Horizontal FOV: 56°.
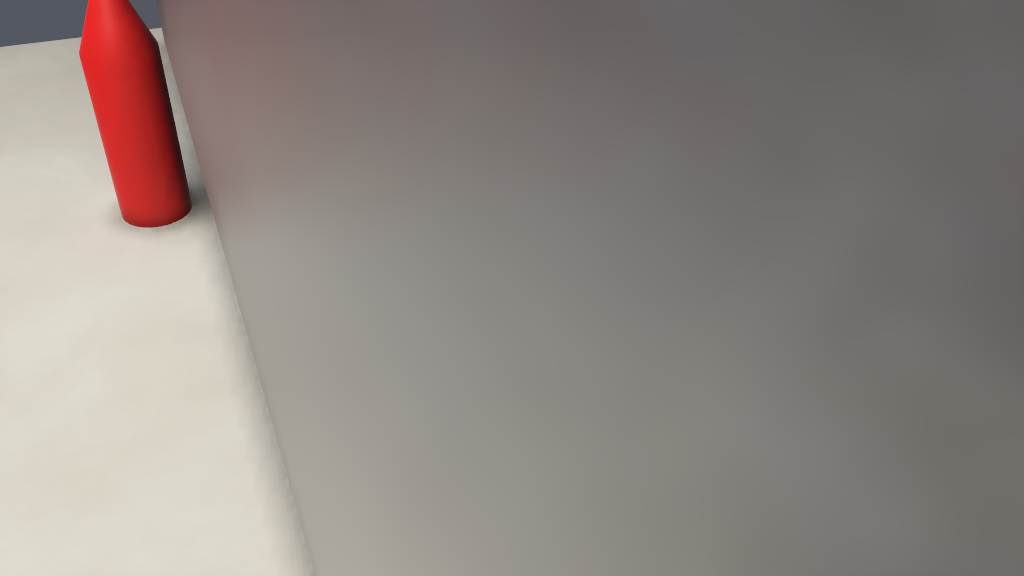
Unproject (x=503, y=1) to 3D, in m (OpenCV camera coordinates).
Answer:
(-0.002, -0.052, 0.173)

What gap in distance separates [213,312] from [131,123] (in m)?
0.344

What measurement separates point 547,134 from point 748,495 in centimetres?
7.1

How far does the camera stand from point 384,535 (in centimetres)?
47.3

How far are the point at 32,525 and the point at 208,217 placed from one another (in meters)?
0.679

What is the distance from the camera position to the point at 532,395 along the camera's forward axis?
0.206 metres

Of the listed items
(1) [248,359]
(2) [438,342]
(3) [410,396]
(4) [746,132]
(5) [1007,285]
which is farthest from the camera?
(1) [248,359]

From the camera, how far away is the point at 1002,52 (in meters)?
0.075

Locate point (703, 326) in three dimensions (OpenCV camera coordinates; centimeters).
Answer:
(2.6, 0.5, 12.9)

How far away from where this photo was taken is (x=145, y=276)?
60.89 inches

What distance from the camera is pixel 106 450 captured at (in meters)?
1.245

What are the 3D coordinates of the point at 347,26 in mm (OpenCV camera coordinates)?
(-52, -83, 303)

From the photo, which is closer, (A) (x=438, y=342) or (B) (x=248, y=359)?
(A) (x=438, y=342)

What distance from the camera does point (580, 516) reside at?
0.193 m

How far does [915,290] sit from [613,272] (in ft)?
0.219

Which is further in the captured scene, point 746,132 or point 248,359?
point 248,359

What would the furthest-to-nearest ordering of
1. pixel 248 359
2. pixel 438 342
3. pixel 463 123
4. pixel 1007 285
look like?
pixel 248 359, pixel 438 342, pixel 463 123, pixel 1007 285

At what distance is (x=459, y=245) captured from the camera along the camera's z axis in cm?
23.5

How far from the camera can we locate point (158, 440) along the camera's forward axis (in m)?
1.261

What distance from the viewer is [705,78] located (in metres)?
0.116

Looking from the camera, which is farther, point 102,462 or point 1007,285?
point 102,462

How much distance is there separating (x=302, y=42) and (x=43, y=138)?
1.741 metres

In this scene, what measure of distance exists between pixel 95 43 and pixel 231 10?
97.0 cm
